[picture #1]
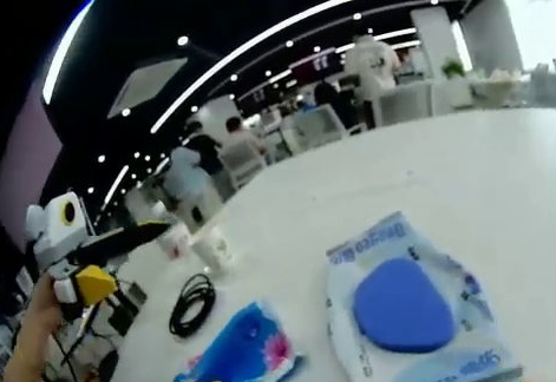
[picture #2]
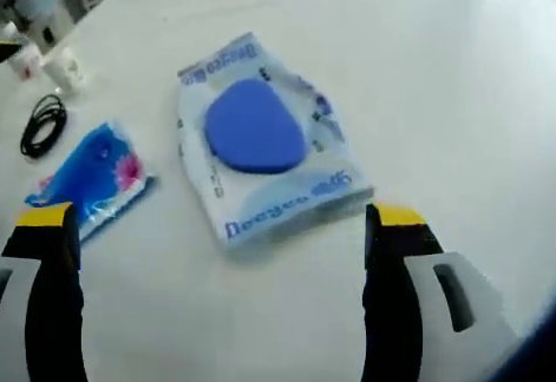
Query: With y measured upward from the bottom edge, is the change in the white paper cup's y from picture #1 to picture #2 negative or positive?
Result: positive
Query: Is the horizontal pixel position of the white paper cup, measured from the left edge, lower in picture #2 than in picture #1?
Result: yes
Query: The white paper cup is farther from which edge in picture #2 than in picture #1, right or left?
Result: right
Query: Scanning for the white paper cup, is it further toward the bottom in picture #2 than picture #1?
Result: no
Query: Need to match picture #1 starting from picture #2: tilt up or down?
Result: up
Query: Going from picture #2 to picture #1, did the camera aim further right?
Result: no
